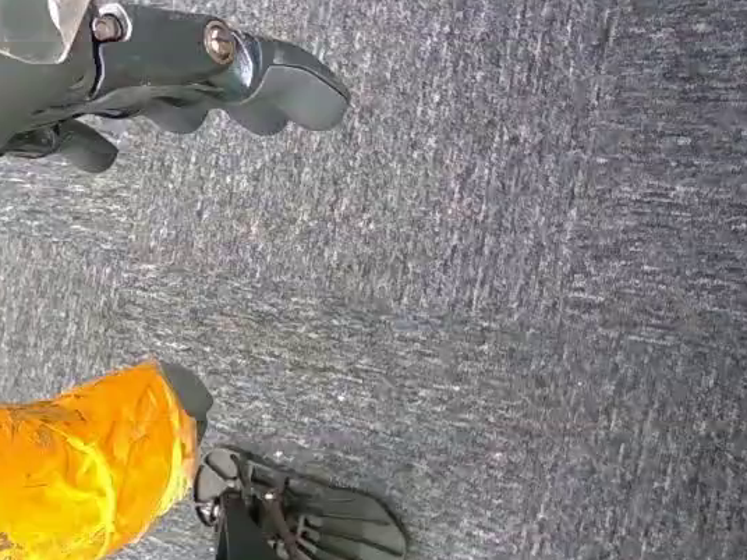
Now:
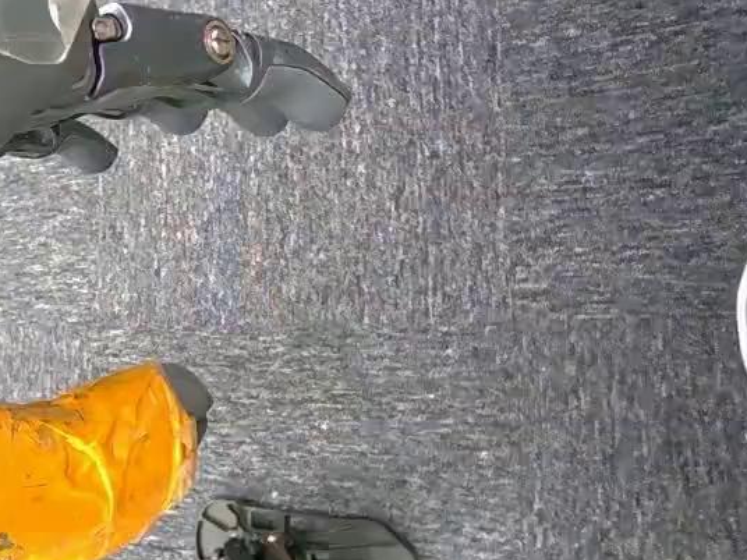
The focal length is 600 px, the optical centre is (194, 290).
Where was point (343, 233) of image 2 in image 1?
[399, 206]
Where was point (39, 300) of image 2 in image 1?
[76, 221]
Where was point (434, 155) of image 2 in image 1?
[513, 140]
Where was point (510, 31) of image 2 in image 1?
[630, 16]
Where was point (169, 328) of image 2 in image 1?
[202, 271]
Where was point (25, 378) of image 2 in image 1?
[51, 295]
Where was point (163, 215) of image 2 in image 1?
[215, 155]
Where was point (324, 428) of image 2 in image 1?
[340, 399]
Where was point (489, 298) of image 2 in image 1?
[539, 301]
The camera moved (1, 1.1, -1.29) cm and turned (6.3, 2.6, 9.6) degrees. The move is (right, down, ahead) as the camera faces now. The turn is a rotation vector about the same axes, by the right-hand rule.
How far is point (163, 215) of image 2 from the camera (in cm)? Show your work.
Match in image 1: (215, 155)
Lens distortion: small
Corrected for the turn = (215, 155) rotated by (-6.3, -2.6, -9.6) degrees = (171, 223)
Disparity in x = 171 - 163 = 8 px, too small to triangulate
Depth by eye ~ 66.4 cm
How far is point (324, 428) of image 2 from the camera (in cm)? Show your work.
Match in image 1: (340, 399)
Lens distortion: small
Corrected for the turn = (340, 399) rotated by (-6.3, -2.6, -9.6) degrees = (337, 443)
Disparity in y = 443 - 428 = 15 px
Pixels from centre = 443 - 290 = 153 px
Depth = (focal length * move down - pixels from centre * move ahead) / disparity = (600 * 1.1 - 153 * (-1.29)) / 15 = (660 - (-197.37)) / 15 = 857.37 / 15 = 57.2 cm
